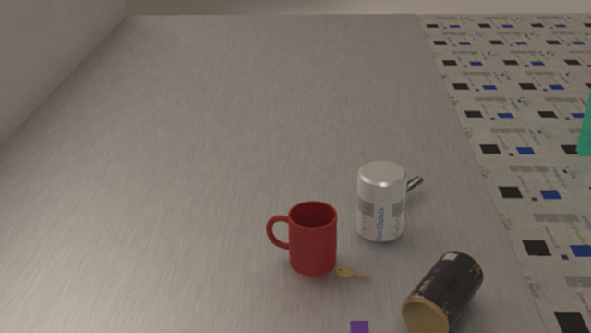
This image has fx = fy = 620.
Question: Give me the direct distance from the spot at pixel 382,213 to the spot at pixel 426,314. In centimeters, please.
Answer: 20.9 centimeters

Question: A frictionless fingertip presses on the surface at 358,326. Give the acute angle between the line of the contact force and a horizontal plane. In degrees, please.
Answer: 90 degrees

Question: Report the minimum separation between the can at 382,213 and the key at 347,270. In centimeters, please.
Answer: 7.2 centimeters

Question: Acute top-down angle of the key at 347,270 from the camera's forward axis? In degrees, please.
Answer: 85 degrees

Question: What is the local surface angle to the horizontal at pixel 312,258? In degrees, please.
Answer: 90 degrees

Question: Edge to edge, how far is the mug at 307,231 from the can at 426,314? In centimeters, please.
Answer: 13.7 centimeters

